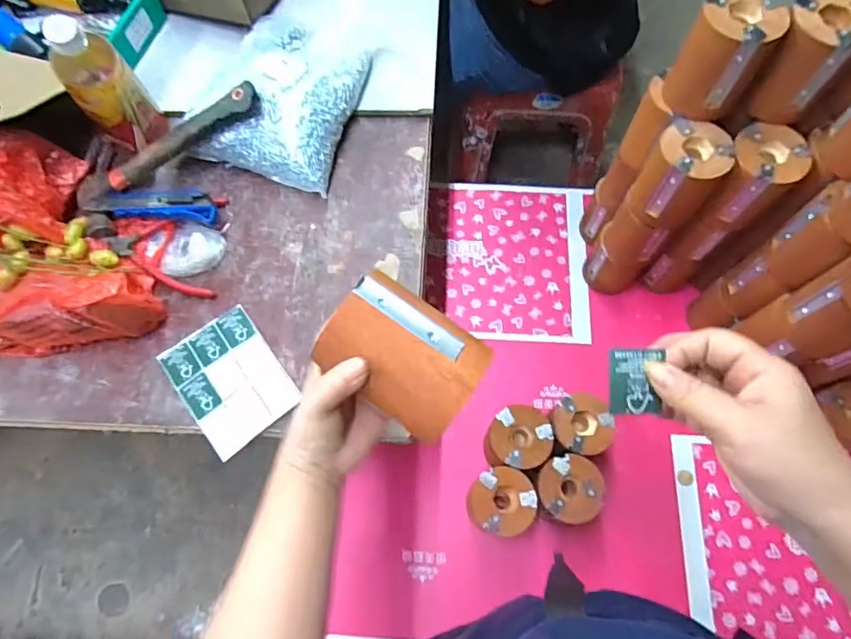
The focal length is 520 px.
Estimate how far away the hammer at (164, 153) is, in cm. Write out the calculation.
Edges: (88, 229), (251, 82)
True span across the view ≈ 25.6 cm
Apparent span = √((251 − 88)² + (229 − 82)²) = 219 px
Depth = focal length × true span ÷ apparent span = 520 × 25.6 ÷ 219 = 60.8 cm
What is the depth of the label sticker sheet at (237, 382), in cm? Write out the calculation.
Edges: (194, 331), (262, 431)
True span across the view ≈ 12.8 cm
Apparent span = √((262 − 194)² + (431 − 331)²) = 121 px
Depth = focal length × true span ÷ apparent span = 520 × 12.8 ÷ 121 = 55.0 cm
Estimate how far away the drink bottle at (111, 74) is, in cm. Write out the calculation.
Edges: (51, 15), (146, 144)
True span across the view ≈ 17.7 cm
Apparent span = √((146 − 51)² + (144 − 15)²) = 160 px
Depth = focal length × true span ÷ apparent span = 520 × 17.7 ÷ 160 = 57.5 cm
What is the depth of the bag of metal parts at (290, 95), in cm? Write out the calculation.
Edges: (182, 118), (334, 164)
True span across the view ≈ 19.9 cm
Apparent span = √((334 − 182)² + (164 − 118)²) = 159 px
Depth = focal length × true span ÷ apparent span = 520 × 19.9 ÷ 159 = 65.1 cm
